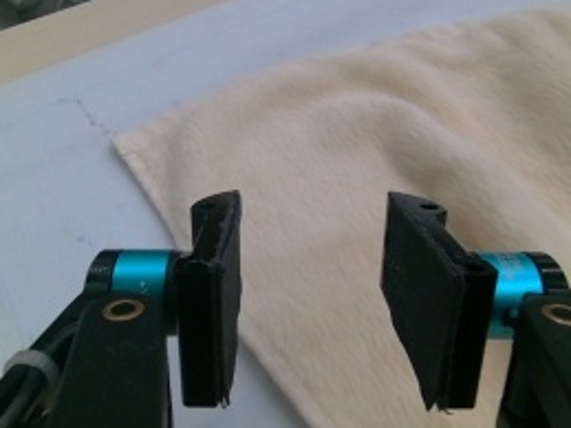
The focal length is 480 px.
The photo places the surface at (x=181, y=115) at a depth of 244 mm.
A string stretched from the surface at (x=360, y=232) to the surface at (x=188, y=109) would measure 110 mm.
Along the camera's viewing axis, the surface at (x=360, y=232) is 211 mm out.
